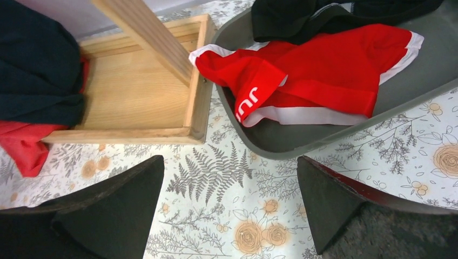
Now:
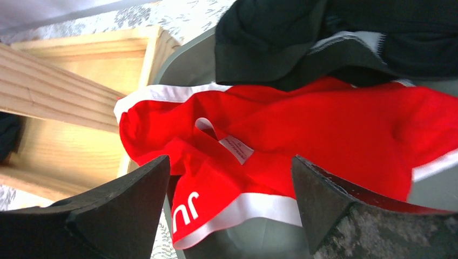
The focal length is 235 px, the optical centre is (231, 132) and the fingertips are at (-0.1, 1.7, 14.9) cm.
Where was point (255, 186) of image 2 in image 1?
[283, 101]
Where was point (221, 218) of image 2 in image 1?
[267, 113]
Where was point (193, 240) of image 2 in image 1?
[253, 122]
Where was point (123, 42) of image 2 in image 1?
[181, 27]
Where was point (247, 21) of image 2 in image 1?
[271, 1]
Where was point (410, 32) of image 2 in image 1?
[367, 0]
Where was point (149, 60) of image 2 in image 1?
[202, 35]
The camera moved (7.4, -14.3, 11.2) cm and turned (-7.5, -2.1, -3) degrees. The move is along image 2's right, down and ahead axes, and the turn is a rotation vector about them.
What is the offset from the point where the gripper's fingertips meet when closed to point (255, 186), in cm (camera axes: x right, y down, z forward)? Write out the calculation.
In image 1: (283, 101)
Lens distortion: small
Without the rotation = (283, 101) rotated by (7.5, 2.1, 3) degrees = (296, 72)
Shift in y = 72 - 186 = -114 px
Pixels from centre = 72 - 132 = -60 px
Depth = (focal length × move down - pixels from centre × move ahead) / shift = (235 × (-14.3) - (-60) × 11.2) / (-114) = (-3360.5 - (-672)) / (-114) = -2688.5 / (-114) = 23.6 cm
Right of the camera = (x - centre x) × depth / focal length = (255 - 231) × 23.6 / 235 = 2.4 cm
Down from the camera = (y - centre y) × depth / focal length = (186 - 132) × 23.6 / 235 = 5.4 cm
From the fingertips = (right, down, depth) - fingertips = (2.4, 5.4, 23.6) - (-0.1, 1.7, 14.9) = (2.5, 3.7, 8.7) cm
Between the fingers? no
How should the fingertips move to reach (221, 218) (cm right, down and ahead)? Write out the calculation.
In image 1: (267, 113)
Lens distortion: small
Without the rotation = (267, 113) rotated by (7.5, 2.1, 3) degrees = (278, 84)
Shift in y = 84 - 218 = -134 px
Pixels from centre = 84 - 132 = -48 px
Depth = (focal length × move down - pixels from centre × move ahead) / shift = (235 × (-14.3) - (-48) × 11.2) / (-134) = (-3360.5 - (-537.6)) / (-134) = -2822.9 / (-134) = 21.1 cm
Right of the camera = (x - centre x) × depth / focal length = (221 - 231) × 21.1 / 235 = -0.9 cm
Down from the camera = (y - centre y) × depth / focal length = (218 - 132) × 21.1 / 235 = 7.7 cm
From the fingertips = (right, down, depth) - fingertips = (-0.9, 7.7, 21.1) - (-0.1, 1.7, 14.9) = (-0.8, 6.0, 6.2) cm
Between the fingers? no
